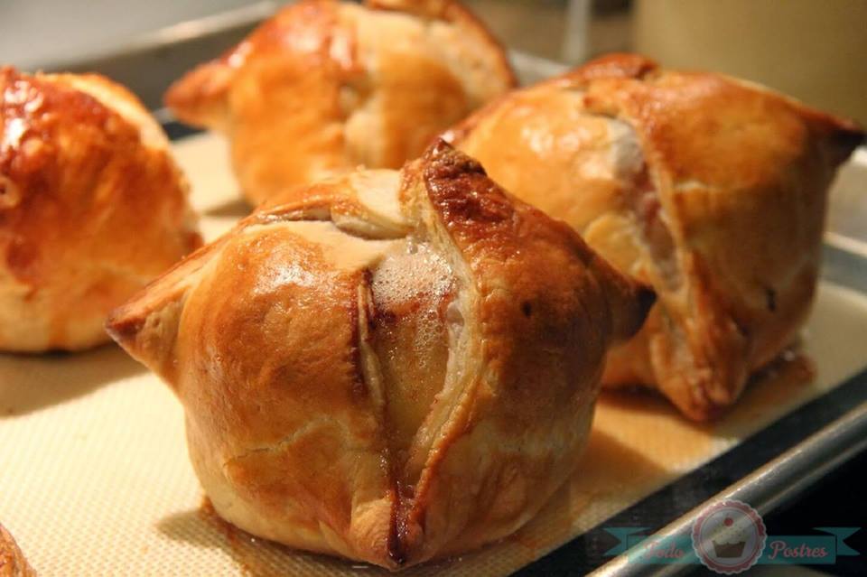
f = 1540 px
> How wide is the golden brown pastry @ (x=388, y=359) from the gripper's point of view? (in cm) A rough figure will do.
10 cm.
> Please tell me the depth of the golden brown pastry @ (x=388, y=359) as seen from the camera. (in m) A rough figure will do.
0.32 m.
